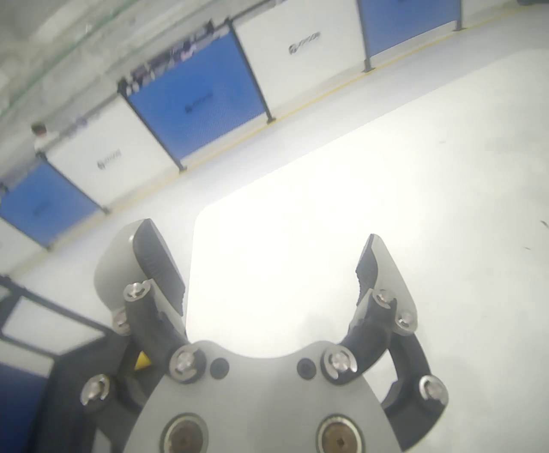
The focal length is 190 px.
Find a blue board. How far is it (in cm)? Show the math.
Pixel: (208, 95)
Endpoints: (149, 126), (247, 71)
Size in pixels = sqrt((247 - 149)^2 + (126 - 71)^2) = 112 px
Real size ≈ 129.6 cm
Depth = focal length * real size / size in pixels = 190 * 129.6 / 112 = 219.9 cm
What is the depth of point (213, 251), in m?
0.417
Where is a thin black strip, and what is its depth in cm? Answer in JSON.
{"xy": [229, 21], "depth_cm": 185.5}
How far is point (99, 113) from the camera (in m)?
2.248
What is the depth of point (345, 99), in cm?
206.5
